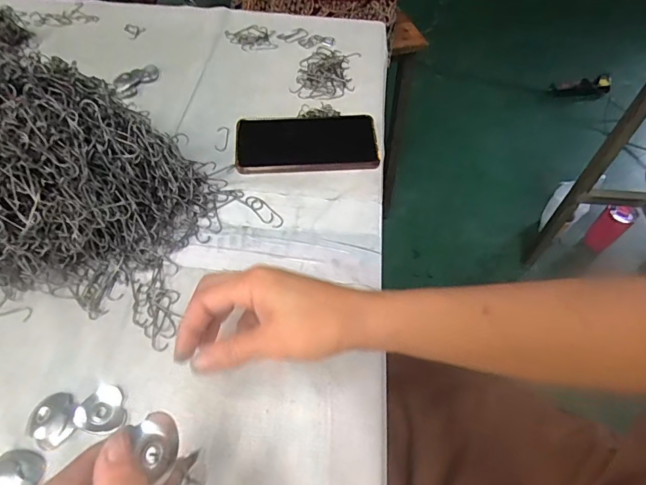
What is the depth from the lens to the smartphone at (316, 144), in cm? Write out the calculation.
Edges: (235, 147), (376, 141)
Physical span across the view ≈ 17.1 cm
Apparent span = √((376 − 235)² + (147 − 141)²) = 141 px
Focal length ≈ 440 px
Depth = focal length × physical span ÷ apparent span = 440 × 17.1 ÷ 141 = 53.4 cm
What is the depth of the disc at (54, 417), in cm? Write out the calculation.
Edges: (51, 394), (51, 450)
Physical span across the view ≈ 4.3 cm
Apparent span = 450 − 394 = 56 px
Depth = focal length × physical span ÷ apparent span = 440 × 4.3 ÷ 56 = 33.8 cm
